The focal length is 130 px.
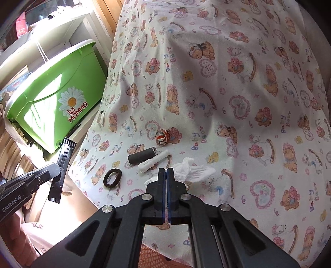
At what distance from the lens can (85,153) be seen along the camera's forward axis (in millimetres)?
283

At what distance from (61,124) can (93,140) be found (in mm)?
189

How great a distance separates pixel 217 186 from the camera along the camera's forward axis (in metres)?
0.13

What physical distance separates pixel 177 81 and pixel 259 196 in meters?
0.19

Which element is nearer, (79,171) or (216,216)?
(216,216)

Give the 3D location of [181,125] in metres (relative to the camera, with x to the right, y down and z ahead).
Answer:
(0.025, -0.022, 0.198)

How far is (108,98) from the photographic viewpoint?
0.33 meters

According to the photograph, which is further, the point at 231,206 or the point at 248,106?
the point at 248,106

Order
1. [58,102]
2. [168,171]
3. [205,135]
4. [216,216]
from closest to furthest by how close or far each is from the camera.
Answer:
[216,216] → [168,171] → [205,135] → [58,102]

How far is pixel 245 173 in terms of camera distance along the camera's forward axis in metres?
0.13

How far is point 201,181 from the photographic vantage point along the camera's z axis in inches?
5.80

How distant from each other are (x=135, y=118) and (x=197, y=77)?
14.9cm

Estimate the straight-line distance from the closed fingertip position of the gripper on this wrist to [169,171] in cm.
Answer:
1.5

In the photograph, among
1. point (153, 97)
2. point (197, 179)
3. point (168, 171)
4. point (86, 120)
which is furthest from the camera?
point (86, 120)

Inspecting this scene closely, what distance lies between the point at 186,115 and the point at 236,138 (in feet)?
0.27

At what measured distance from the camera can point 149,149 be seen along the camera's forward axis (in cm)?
19.9

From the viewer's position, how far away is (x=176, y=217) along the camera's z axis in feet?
0.21

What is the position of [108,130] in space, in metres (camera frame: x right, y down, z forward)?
(-0.140, -0.019, 0.290)

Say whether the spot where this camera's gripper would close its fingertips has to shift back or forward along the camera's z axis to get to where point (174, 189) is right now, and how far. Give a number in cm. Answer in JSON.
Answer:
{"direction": "back", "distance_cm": 4.1}

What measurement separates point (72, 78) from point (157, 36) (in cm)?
36.3

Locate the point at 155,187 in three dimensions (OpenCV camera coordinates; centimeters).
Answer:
(-0.8, 3.7, 9.3)

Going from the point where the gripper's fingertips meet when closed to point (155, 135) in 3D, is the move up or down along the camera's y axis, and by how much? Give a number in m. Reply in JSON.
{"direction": "up", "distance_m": 0.043}

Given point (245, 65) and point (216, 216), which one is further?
point (245, 65)

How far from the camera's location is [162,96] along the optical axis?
205 millimetres

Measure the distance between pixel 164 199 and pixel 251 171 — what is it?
0.389ft

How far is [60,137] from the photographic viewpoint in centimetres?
34.5

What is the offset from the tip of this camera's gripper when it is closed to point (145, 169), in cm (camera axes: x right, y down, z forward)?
(-3.1, 1.0, 5.6)
